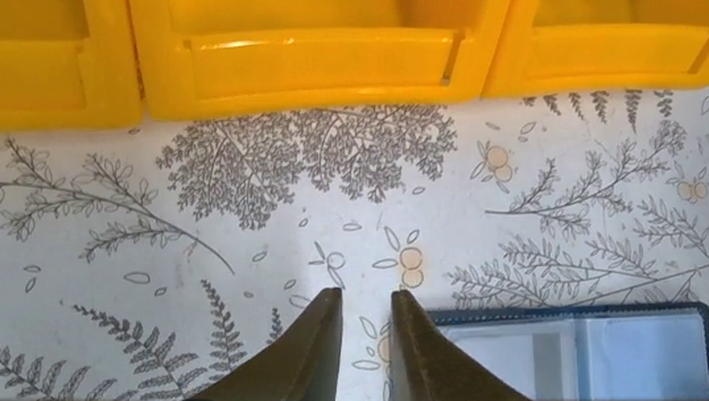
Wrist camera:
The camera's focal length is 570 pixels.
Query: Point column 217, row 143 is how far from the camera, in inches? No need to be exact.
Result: Approx. 9 inches.
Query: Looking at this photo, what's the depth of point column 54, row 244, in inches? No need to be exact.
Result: Approx. 8 inches.
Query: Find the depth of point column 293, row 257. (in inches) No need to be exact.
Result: Approx. 9 inches.
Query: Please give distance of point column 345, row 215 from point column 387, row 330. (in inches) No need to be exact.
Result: Approx. 2 inches.
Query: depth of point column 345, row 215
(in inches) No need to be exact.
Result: Approx. 9 inches.
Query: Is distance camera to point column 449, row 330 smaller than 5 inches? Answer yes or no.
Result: No.
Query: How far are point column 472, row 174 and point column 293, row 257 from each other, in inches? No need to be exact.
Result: Approx. 3 inches.
